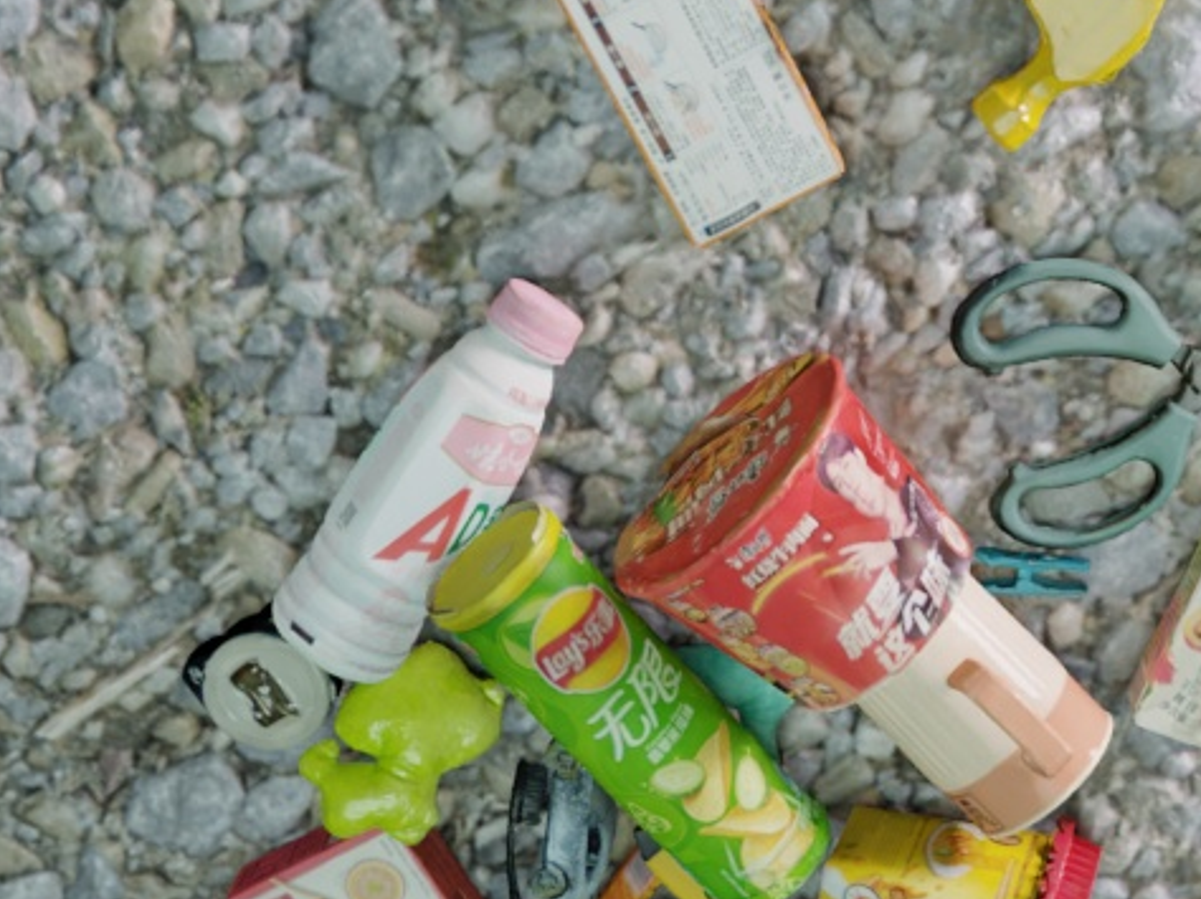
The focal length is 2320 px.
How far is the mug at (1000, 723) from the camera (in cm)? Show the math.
Edge pixels: (926, 641), (1076, 792)
True size ≈ 9.8 cm
Size in pixels = √((1076 - 926)² + (792 - 641)²) = 213 px
Distance from the camera = focal length · true size / size in pixels = 2320 · 9.8 / 213 = 106.7 cm
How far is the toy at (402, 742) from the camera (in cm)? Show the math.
Edge pixels: (461, 658), (334, 837)
True size ≈ 10.5 cm
Size in pixels = √((461 - 334)² + (837 - 658)²) = 219 px
Distance from the camera = focal length · true size / size in pixels = 2320 · 10.5 / 219 = 111.2 cm
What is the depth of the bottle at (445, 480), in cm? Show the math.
Edge pixels: (554, 295), (313, 662)
True size ≈ 20.1 cm
Size in pixels = √((554 - 313)² + (662 - 295)²) = 439 px
Distance from the camera = focal length · true size / size in pixels = 2320 · 20.1 / 439 = 106.2 cm
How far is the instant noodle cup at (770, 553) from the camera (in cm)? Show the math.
Edge pixels: (693, 425), (882, 681)
True size ≈ 14.2 cm
Size in pixels = √((882 - 693)² + (681 - 425)²) = 318 px
Distance from the camera = focal length · true size / size in pixels = 2320 · 14.2 / 318 = 103.6 cm
